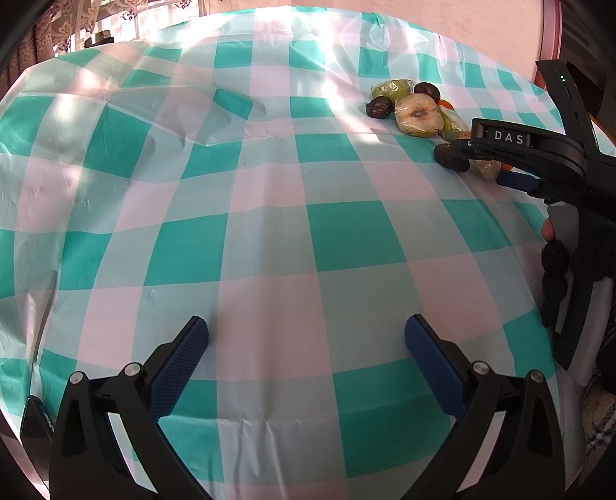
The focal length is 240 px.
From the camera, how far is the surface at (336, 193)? 173 mm
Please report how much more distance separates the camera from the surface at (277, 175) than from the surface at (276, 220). 30 mm
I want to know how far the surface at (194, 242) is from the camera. 146 mm
